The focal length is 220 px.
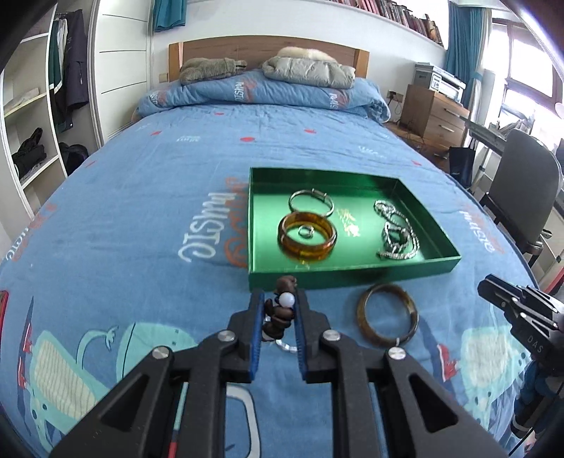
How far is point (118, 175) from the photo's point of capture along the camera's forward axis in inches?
15.84

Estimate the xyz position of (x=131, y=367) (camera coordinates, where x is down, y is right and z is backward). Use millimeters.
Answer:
(127, -144, -146)

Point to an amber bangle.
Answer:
(307, 241)

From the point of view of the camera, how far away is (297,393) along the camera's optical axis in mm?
153

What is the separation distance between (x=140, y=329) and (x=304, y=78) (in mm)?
1301

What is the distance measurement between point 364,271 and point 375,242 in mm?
92

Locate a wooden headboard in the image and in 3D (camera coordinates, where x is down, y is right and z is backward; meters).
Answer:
(268, 53), at (-1.359, -0.079, -1.167)

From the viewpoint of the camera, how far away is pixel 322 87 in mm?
1024

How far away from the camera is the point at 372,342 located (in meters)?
0.184

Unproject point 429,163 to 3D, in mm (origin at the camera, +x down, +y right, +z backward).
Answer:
(-288, 592, -663)

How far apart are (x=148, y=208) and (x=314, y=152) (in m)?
0.418

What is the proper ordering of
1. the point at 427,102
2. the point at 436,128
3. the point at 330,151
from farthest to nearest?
the point at 436,128 > the point at 427,102 > the point at 330,151

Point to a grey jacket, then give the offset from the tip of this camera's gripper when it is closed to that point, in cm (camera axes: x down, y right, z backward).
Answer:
(310, 72), offset (-96.3, 17.8, -82.2)

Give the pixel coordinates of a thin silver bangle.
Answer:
[311, 203]

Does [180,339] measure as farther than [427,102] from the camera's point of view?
No

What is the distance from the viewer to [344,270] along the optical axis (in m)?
0.208

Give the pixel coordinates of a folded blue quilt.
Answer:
(261, 93)

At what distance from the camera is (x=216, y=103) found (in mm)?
1033

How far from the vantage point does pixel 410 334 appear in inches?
7.03

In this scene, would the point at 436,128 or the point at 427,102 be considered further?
the point at 436,128

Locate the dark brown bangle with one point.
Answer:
[387,319]

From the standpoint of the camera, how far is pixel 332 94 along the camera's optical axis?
1033mm

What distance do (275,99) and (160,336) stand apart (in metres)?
1.221
